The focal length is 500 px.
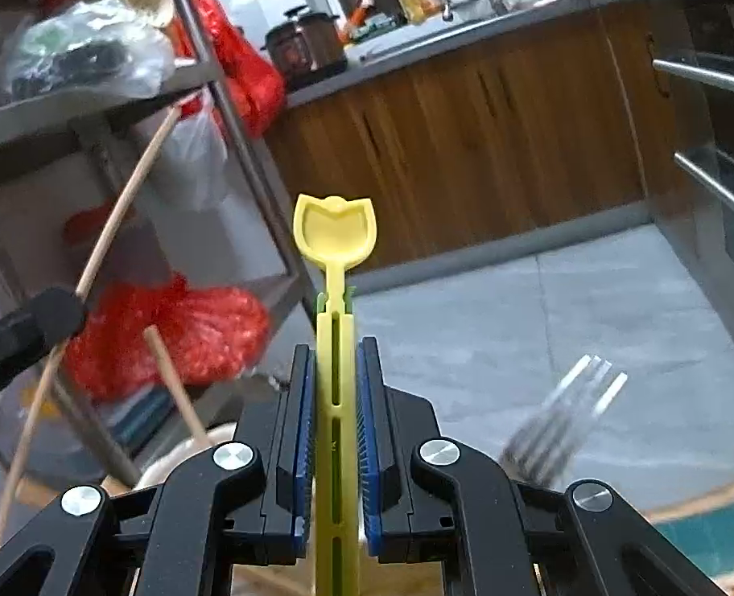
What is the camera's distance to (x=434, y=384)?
1.257m

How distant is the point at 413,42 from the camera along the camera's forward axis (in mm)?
1790

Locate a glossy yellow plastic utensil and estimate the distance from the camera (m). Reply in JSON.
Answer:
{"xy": [336, 351], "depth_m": 0.126}

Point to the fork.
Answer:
(567, 415)

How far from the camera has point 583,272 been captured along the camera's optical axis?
4.654 ft

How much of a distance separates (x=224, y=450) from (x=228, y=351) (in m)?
0.618

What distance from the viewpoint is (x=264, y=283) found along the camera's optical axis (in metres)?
0.943

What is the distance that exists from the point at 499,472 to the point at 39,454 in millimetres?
646

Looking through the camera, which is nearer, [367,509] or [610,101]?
[367,509]

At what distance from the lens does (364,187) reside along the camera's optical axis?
5.425 feet

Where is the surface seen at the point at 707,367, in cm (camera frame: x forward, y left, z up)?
(88.5, -73.6, -17.2)

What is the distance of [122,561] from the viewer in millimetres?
67

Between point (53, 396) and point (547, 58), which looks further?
point (547, 58)

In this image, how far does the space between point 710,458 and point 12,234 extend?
131.5cm

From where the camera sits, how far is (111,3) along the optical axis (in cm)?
53.1

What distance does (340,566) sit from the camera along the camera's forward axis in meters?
0.097

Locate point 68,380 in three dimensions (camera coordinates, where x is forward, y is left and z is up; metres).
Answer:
(0.444, 0.305, -0.094)

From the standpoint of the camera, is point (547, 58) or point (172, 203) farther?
point (547, 58)

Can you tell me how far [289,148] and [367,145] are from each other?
0.279 m
